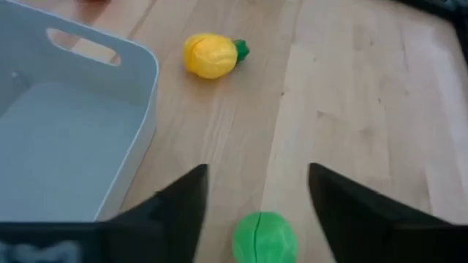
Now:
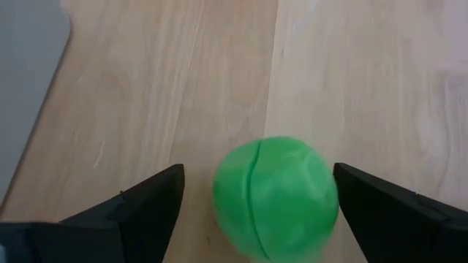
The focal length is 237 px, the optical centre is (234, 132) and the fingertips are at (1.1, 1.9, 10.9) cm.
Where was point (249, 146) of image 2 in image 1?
[254, 216]
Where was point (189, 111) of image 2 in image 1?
[218, 187]
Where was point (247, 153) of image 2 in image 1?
[253, 220]
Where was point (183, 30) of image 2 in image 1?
[218, 136]
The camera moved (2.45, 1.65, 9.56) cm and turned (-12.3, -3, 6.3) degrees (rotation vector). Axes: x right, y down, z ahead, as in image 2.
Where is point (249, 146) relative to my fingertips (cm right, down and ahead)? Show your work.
In image 1: (254, 216)
Lens distortion: small
Without the rotation = (254, 216) rotated by (12.3, 3, -6.3) degrees = (271, 159)
Parallax in x = 271 - 249 = 22 px
Pixels from centre = 271 - 234 = 37 px
Depth = (focal length * move right - pixels from centre * move ahead) / parallax = (237 * 2.45 - 37 * 9.56) / 22 = (580.65 - 353.72) / 22 = 226.93 / 22 = 10.3 cm
Right of the camera = (x - centre x) * depth / focal length = (249 - 234) * 10.3 / 237 = 0.7 cm
Down from the camera = (y - centre y) * depth / focal length = (146 - 132) * 10.3 / 237 = 0.6 cm
Offset = (right, down, depth) - fingertips = (0.7, 0.6, 10.3) - (1.1, 1.9, 10.9) = (-0.4, -1.3, -0.6) cm
Between the fingers? maybe
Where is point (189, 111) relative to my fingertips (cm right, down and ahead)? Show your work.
In image 1: (218, 187)
Lens distortion: small
Without the rotation = (218, 187) rotated by (12.3, 3, -6.3) degrees = (234, 136)
Parallax in x = 234 - 189 = 45 px
Pixels from centre = 234 - 234 = 0 px
Depth = (focal length * move right - pixels from centre * move ahead) / parallax = (237 * 2.45 - 0 * 9.56) / 45 = (580.65 - 0) / 45 = 580.65 / 45 = 12.9 cm
Right of the camera = (x - centre x) * depth / focal length = (189 - 234) * 12.9 / 237 = -2.4 cm
Down from the camera = (y - centre y) * depth / focal length = (111 - 132) * 12.9 / 237 = -1.1 cm
Offset = (right, down, depth) - fingertips = (-2.4, -1.1, 12.9) - (1.1, 1.9, 10.9) = (-3.5, -3.0, 2.0) cm
Between the fingers? no
